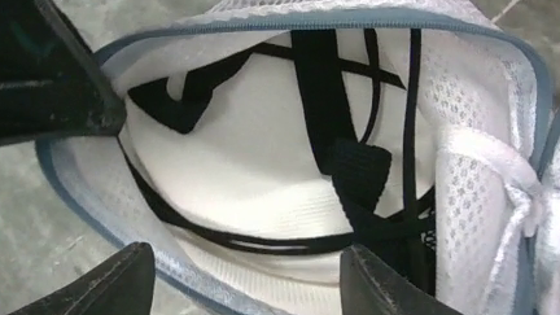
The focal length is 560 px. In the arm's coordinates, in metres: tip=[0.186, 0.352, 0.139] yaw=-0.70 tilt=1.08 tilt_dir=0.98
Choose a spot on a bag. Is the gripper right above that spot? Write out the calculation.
Bag: pixel (301, 86)
Where the gripper would land: (292, 272)
Error right in the image: about 0.004 m
Error up in the image: about 0.077 m
Image right, in the arm's axes = (cos(yaw), sin(yaw)) = (cos(-0.70), sin(-0.70)) = (0.765, -0.644)
Image up, in the arm's axes = (-sin(yaw), cos(yaw)) = (0.644, 0.765)
Move = error right * image right + error up * image up = 0.004 * (0.765, -0.644) + 0.077 * (0.644, 0.765) = (0.053, 0.056) m
Goal = tip + move = (0.186, 0.352) + (0.053, 0.056) = (0.239, 0.408) m
Distance to move = sqrt(0.053^2 + 0.056^2) = 0.077 m
Lined up (within 0.02 m)? 0.077 >= 0.02, so no
